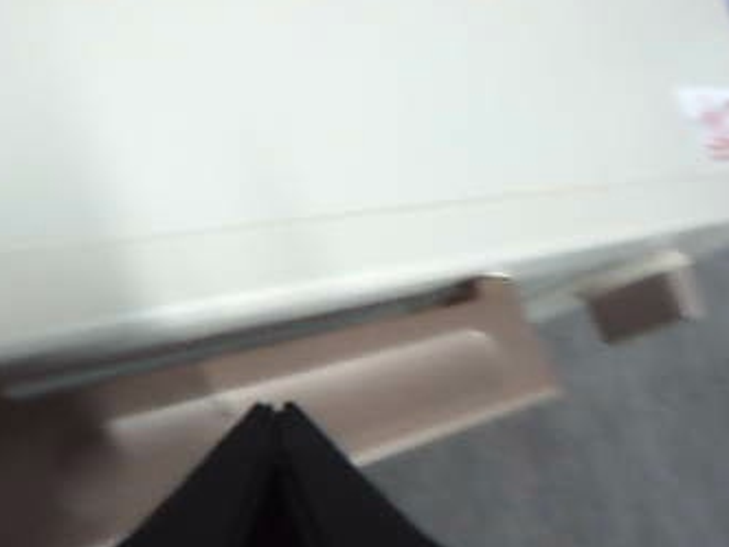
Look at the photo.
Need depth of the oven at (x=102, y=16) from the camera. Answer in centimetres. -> The depth is 15 centimetres.
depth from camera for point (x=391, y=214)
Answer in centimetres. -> 18 centimetres, roughly.
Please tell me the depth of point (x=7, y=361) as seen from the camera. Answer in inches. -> About 5 inches.
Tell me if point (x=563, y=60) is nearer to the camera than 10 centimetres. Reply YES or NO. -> NO
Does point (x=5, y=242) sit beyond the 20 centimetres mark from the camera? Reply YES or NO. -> NO
